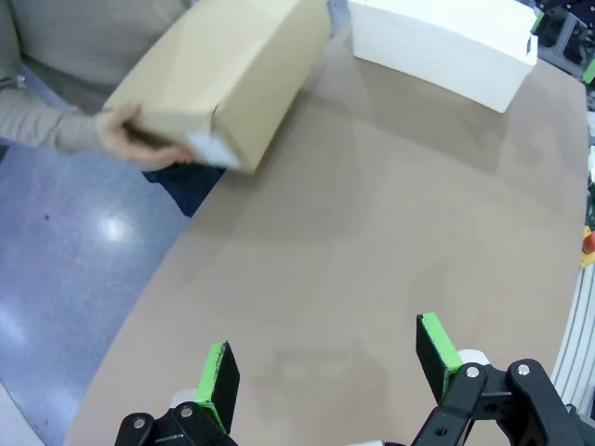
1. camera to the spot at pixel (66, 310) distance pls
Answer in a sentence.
Its depth is about 1.457 metres.
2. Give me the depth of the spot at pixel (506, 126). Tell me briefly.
Roughly 0.526 metres.
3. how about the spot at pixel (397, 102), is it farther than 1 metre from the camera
No.
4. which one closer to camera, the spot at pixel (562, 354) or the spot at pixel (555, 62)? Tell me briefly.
Looks like the spot at pixel (562, 354).
